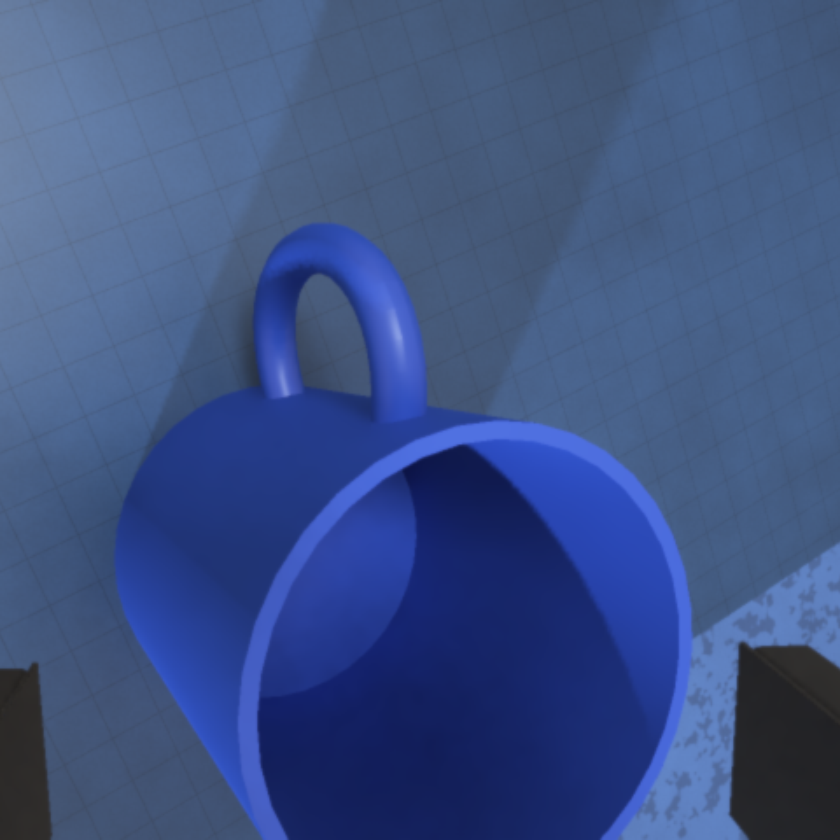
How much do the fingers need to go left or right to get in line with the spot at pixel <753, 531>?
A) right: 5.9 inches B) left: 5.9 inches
A) right: 5.9 inches
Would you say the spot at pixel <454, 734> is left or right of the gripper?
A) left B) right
B) right
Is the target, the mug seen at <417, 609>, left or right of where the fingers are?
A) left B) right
B) right
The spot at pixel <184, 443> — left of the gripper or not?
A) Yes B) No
A) Yes
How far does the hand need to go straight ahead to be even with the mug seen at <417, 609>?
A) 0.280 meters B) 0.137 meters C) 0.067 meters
B) 0.137 meters
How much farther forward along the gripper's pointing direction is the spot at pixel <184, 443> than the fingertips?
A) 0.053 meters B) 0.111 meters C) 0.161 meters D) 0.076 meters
B) 0.111 meters
